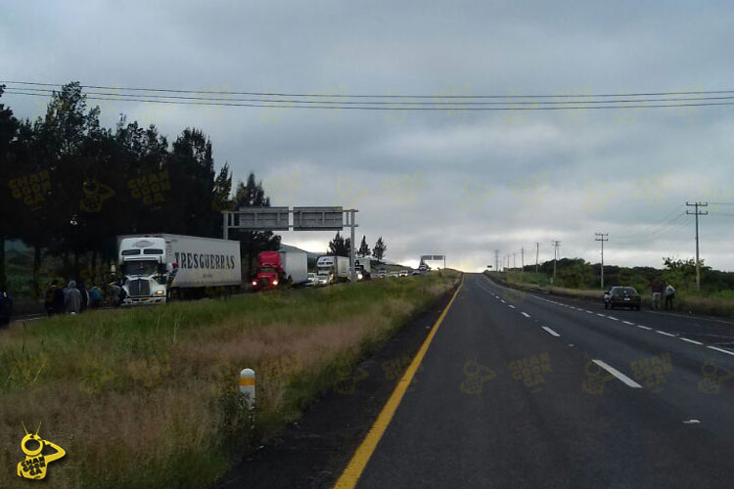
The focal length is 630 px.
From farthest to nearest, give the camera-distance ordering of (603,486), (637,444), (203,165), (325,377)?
1. (203,165)
2. (325,377)
3. (637,444)
4. (603,486)

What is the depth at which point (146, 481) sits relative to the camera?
5047 mm

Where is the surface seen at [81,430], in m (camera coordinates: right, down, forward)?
(-2.74, 1.79, 6.07)

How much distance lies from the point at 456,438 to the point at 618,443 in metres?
1.73

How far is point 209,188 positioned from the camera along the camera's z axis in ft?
217

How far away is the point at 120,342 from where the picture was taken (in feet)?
39.9

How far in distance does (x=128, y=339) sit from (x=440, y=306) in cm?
2942

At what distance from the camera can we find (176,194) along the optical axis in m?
54.4

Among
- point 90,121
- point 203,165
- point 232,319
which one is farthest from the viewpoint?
point 203,165

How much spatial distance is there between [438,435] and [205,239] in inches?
1423

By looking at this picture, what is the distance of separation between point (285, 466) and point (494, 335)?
1481 cm

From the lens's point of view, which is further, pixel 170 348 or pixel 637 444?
pixel 170 348

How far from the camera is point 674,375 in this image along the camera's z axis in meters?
11.8

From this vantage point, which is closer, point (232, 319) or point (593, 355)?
point (593, 355)

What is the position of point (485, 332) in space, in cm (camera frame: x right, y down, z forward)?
(406, 299, 2158)

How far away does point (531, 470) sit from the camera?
5.86 m

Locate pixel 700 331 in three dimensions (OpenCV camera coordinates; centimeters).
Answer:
(1224, 318, 2319)

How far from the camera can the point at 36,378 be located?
902 cm

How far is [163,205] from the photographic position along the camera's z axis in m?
52.0

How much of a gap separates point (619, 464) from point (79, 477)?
4.82m

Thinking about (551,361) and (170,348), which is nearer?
(170,348)

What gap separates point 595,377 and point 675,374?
1739 millimetres

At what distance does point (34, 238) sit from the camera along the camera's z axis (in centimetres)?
3922
